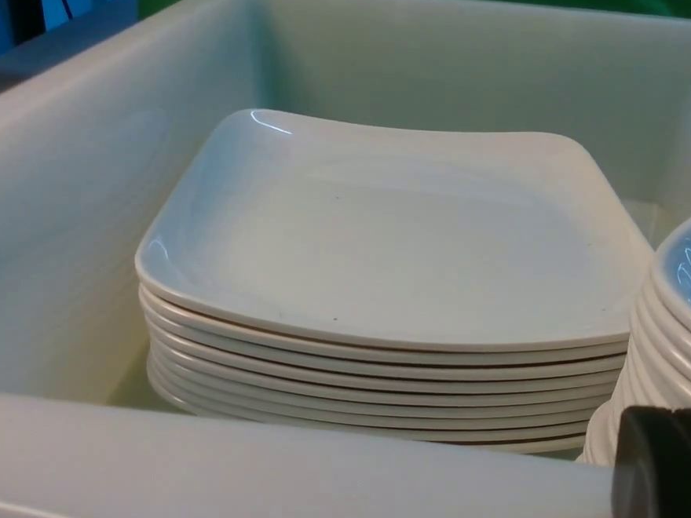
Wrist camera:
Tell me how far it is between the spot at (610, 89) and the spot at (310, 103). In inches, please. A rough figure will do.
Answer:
I'd say 9 inches.
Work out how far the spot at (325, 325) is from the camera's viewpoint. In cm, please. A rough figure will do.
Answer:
Around 28 centimeters.
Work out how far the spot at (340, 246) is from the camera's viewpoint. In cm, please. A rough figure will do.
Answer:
Approximately 37 centimeters.
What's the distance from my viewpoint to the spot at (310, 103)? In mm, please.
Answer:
It's about 564 millimeters away.
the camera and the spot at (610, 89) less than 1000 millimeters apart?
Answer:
Yes
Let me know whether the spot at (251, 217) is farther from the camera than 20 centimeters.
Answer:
Yes
